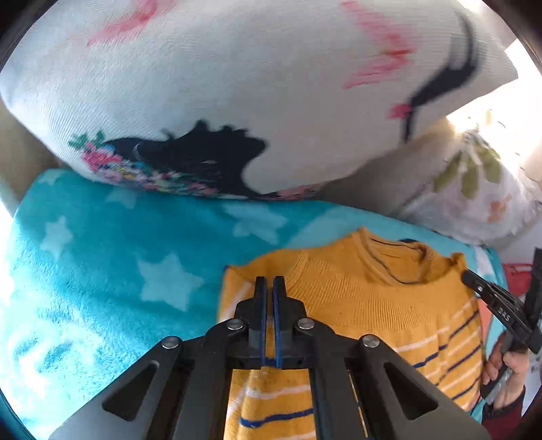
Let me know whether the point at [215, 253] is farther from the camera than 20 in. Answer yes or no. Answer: No.
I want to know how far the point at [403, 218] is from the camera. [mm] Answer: About 310 mm.
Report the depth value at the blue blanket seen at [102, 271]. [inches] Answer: About 5.8 in.
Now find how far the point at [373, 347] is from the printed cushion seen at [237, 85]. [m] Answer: About 0.122 m.
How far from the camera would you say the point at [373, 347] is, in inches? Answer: About 2.4 in.
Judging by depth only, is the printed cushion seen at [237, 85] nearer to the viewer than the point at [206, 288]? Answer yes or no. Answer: Yes.
